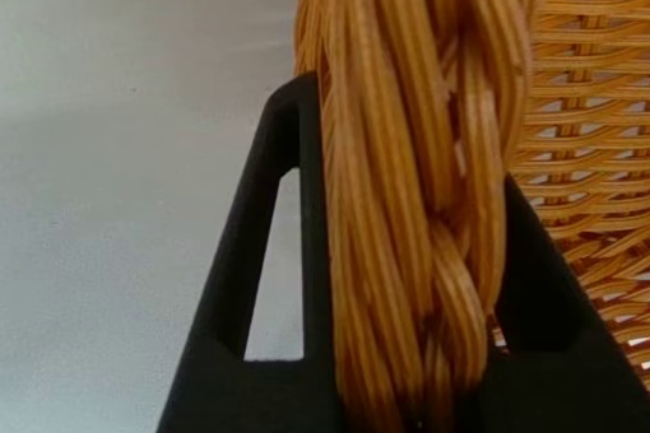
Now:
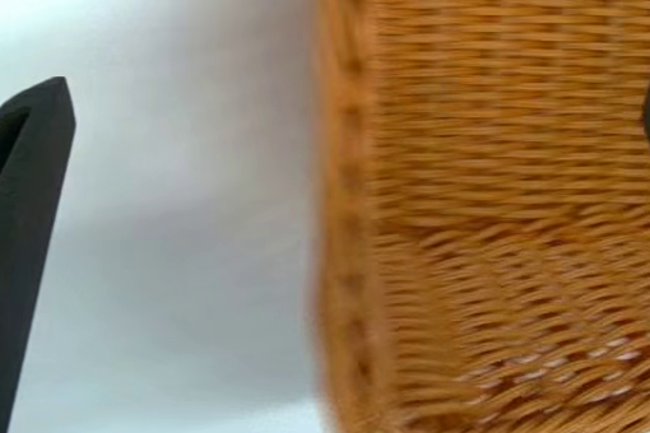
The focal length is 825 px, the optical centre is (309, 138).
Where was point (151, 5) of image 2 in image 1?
out of view
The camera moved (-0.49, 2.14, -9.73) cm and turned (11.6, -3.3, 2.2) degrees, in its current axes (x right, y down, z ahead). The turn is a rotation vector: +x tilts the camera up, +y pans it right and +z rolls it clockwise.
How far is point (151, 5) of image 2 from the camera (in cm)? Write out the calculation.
In image 1: out of view, so can't triangulate
Depth by eye: about 25.4 cm
